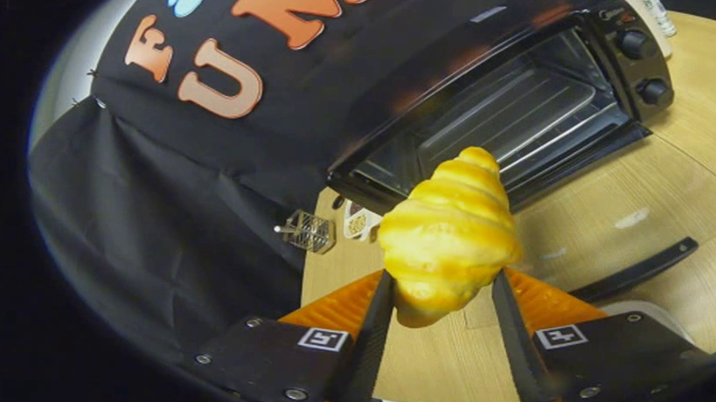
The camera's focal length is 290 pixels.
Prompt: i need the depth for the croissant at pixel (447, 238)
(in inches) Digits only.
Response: 5

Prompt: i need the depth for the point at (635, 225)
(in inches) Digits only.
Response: 7

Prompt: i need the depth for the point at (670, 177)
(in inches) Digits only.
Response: 6

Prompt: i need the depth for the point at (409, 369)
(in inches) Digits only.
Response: 12

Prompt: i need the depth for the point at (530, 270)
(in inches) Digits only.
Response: 10

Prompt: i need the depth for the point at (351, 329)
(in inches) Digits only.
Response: 4

